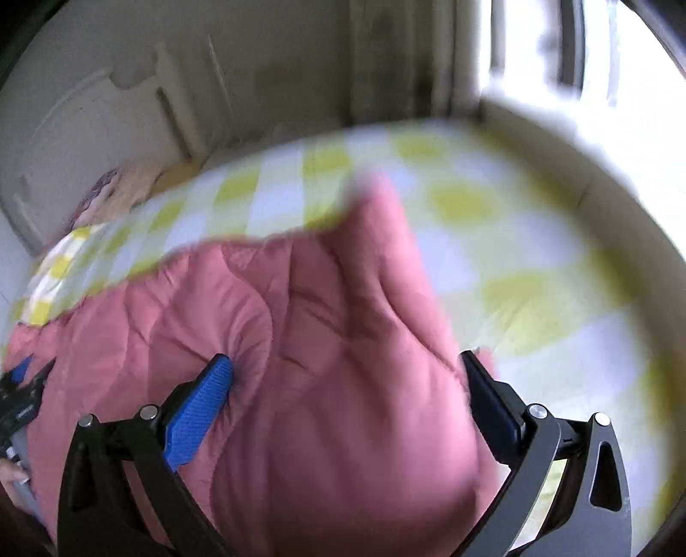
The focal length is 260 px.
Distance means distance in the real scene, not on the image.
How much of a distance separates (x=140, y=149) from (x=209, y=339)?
1.256m

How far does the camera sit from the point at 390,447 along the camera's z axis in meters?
0.073

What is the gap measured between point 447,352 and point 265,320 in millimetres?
85

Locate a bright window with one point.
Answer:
(600, 64)

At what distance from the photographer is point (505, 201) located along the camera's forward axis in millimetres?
211

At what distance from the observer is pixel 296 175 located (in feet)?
0.937

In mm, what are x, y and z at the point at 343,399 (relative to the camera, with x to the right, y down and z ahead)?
(-1, 42, 90)

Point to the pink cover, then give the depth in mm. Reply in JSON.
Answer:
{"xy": [343, 300], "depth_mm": 120}

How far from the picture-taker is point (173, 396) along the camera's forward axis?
7.2cm

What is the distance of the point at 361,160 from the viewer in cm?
28.5

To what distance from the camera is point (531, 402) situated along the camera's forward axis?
113mm

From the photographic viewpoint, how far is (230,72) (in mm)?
705

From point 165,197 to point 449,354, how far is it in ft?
1.448

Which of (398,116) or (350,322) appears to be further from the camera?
(398,116)

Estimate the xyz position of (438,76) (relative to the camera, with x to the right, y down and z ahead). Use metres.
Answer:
(0.144, -0.323, 0.304)

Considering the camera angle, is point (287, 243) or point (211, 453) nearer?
point (211, 453)

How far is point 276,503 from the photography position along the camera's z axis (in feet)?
0.236

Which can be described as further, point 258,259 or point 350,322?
point 258,259

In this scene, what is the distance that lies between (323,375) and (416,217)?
161 millimetres
